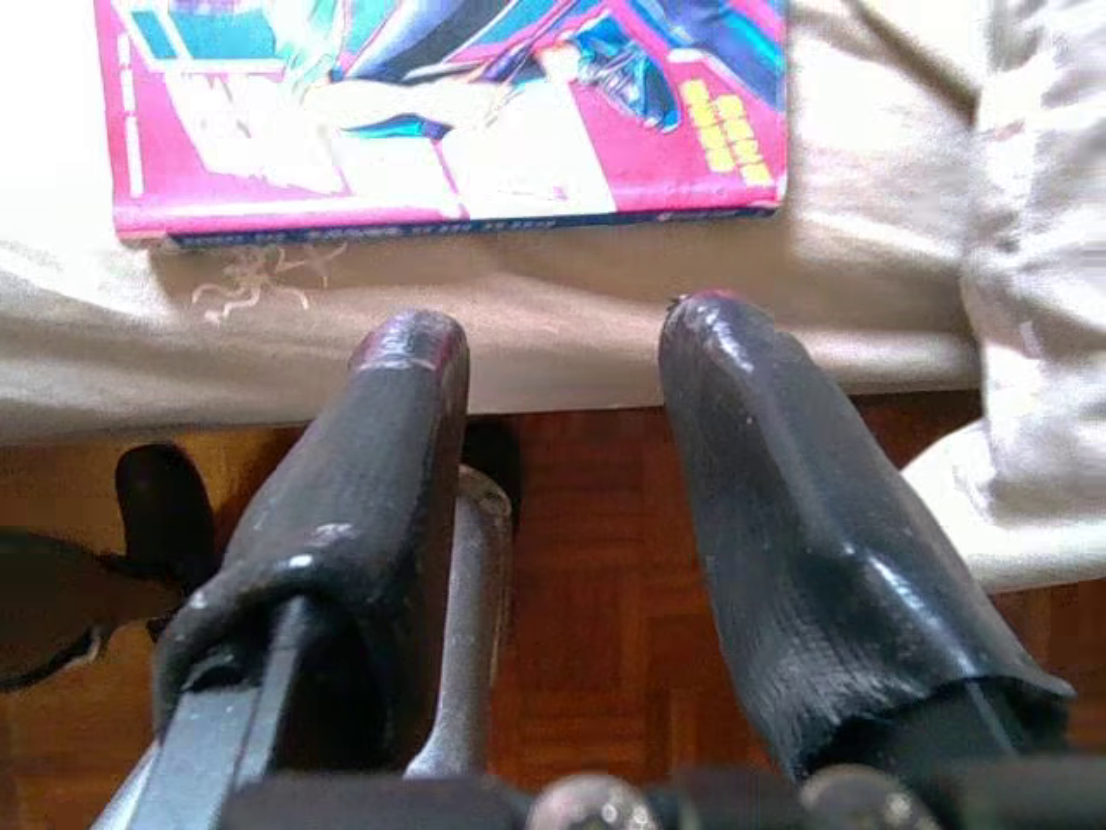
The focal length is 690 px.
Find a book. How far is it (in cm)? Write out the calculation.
Pixel: (448, 102)
Opposite edges: (106, 121), (785, 121)
Apparent size = 785 − 106 = 679 px
Physical size ≈ 21.1 cm
Depth = focal length × physical size / apparent size = 690 × 21.1 / 679 = 21.4 cm
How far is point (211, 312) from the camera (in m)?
0.231
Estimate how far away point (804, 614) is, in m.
0.060
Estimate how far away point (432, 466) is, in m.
0.065
